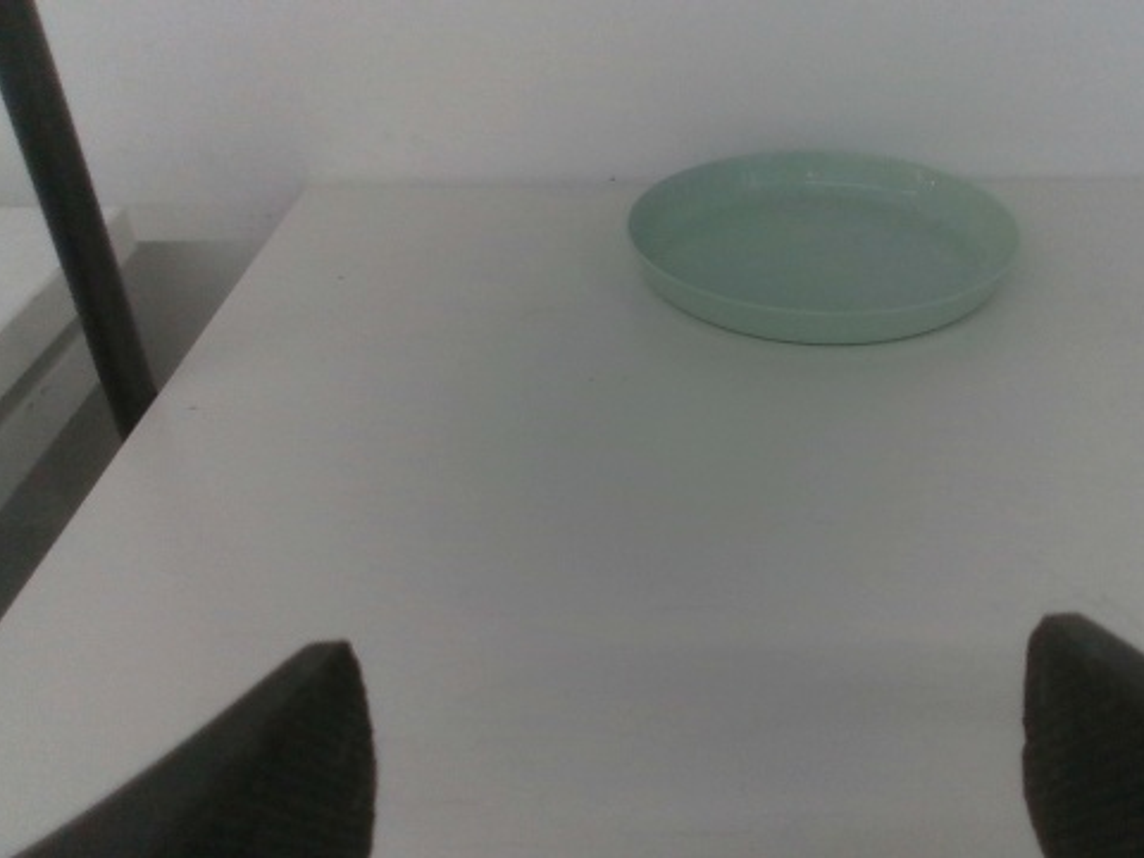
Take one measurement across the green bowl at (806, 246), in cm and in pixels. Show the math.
True span ≈ 18.0 cm
Opposite edges: (637, 247), (1014, 247)
Span in pixels = 1014 - 637 = 377 px
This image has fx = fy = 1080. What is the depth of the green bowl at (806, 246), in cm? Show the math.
Distance from the camera = focal length × true span / span in pixels = 1080 × 18.0 / 377 = 51.6 cm
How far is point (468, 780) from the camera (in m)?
0.278
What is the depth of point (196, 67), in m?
0.593
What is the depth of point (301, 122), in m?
0.609
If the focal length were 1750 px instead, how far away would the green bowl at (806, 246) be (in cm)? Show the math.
Distance from the camera = focal length × true span / span in pixels = 1750 × 18.0 / 377 = 83.6 cm
